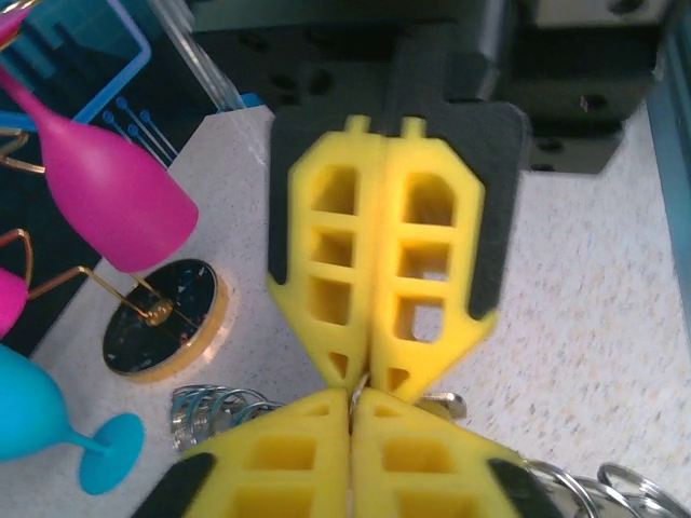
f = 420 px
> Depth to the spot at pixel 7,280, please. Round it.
About 35 centimeters
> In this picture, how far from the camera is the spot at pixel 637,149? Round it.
About 40 centimeters
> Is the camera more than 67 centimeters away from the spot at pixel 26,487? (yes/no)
No
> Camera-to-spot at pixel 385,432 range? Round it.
About 7 centimeters
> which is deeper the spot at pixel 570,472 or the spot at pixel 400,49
The spot at pixel 570,472
